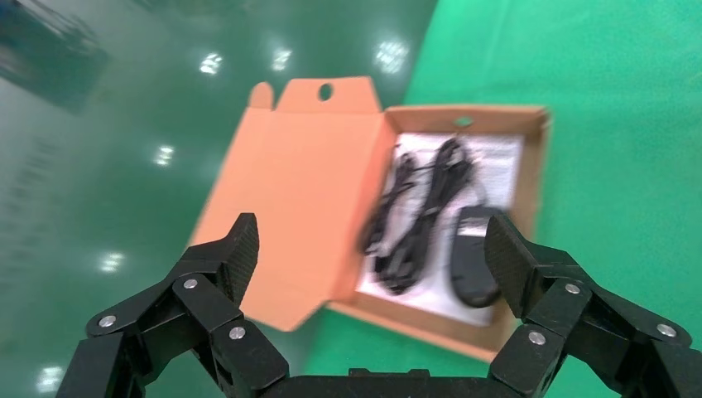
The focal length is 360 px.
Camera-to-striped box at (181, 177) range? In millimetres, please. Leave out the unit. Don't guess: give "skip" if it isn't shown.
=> skip
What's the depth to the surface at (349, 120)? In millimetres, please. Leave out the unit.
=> 506
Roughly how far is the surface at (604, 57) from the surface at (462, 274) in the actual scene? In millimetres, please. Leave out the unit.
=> 270
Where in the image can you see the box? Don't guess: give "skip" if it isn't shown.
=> (539, 166)
